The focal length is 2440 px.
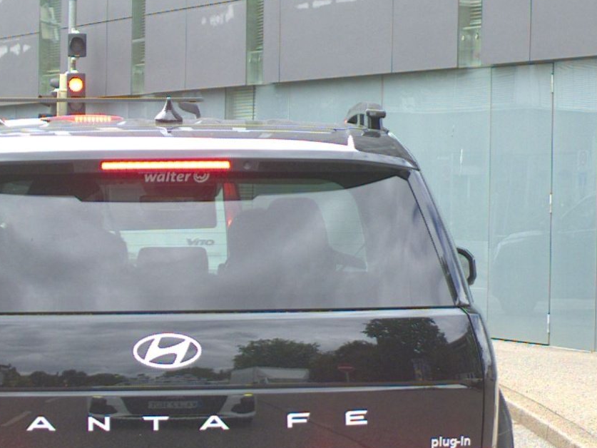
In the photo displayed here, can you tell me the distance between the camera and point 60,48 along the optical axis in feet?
123

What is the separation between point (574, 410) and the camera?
50.4 feet

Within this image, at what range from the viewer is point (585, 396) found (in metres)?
16.5

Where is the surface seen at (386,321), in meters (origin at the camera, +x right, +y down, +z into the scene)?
(0.22, 0.24, 6.08)

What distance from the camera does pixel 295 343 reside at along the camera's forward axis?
5.98 metres

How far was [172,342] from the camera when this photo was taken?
601 centimetres

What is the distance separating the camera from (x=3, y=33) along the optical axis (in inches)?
1576

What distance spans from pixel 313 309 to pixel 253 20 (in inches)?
979

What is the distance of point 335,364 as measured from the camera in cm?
596

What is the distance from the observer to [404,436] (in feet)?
20.3

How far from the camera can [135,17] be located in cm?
3467

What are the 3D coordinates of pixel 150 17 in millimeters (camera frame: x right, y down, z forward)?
(-2053, -2850, 33963)

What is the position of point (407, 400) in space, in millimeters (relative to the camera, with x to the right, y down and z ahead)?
(265, 426, 5942)
